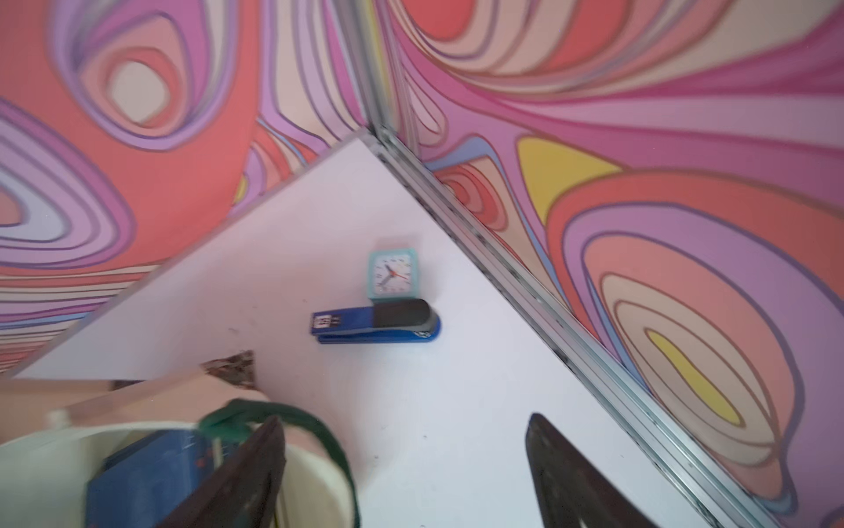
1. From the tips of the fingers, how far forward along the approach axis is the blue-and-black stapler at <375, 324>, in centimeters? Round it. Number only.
20
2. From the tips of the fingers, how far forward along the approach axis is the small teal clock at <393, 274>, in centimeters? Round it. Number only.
27
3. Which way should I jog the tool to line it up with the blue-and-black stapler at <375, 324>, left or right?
left
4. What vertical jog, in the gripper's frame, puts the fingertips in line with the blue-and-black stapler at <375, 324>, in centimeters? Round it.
11 down
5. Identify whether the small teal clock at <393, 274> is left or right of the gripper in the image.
left
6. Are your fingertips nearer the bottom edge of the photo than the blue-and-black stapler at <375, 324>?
yes
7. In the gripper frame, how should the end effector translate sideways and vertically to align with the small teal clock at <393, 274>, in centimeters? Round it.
2 left, then 9 down
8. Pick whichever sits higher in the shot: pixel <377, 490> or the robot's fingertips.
the robot's fingertips
